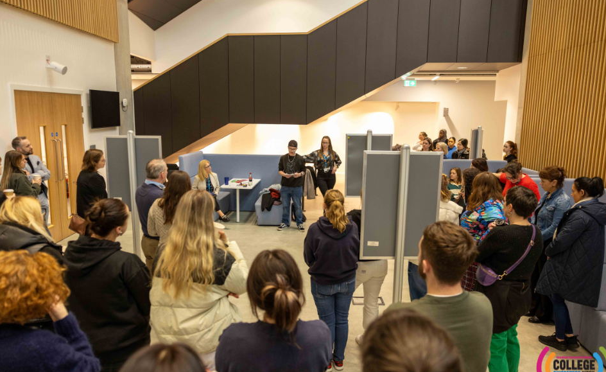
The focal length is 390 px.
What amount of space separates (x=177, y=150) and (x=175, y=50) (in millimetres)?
3781

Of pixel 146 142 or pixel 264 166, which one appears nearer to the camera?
pixel 146 142

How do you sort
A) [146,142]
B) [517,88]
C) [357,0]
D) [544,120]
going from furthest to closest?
[357,0]
[517,88]
[544,120]
[146,142]

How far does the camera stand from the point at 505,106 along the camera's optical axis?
1225 centimetres

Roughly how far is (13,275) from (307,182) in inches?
244

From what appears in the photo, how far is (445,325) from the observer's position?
1490mm

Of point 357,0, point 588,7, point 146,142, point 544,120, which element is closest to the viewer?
point 146,142

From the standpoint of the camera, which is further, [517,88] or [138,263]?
[517,88]

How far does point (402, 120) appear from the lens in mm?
13289

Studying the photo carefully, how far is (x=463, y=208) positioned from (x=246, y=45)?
649cm

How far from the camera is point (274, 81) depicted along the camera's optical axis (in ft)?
29.5

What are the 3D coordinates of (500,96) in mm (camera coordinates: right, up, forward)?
(4735, 2140, 9299)

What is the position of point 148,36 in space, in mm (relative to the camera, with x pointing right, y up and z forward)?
(-4401, 4249, 11159)

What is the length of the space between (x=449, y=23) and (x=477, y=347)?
27.0 ft

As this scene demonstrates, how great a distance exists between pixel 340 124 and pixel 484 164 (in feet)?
27.3

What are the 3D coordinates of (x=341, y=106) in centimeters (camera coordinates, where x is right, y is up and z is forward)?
(88, 182, 898)

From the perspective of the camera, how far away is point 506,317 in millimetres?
2530

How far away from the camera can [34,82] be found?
582cm

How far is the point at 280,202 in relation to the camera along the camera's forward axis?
733 centimetres

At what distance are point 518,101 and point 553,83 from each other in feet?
4.40

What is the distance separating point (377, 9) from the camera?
27.7ft

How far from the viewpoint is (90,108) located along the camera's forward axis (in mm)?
7263

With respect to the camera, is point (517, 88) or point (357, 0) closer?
point (517, 88)
